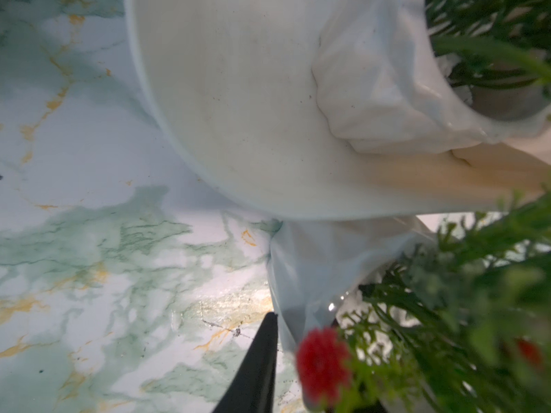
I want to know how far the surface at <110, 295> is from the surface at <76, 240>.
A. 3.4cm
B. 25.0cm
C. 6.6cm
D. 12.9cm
A.
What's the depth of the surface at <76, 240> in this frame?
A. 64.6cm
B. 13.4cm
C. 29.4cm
B.
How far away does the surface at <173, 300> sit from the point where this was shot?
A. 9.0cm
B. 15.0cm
B.
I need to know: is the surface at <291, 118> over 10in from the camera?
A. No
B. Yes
A.
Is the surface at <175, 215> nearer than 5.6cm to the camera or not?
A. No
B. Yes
A.
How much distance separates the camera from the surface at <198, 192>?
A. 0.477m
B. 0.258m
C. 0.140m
C.
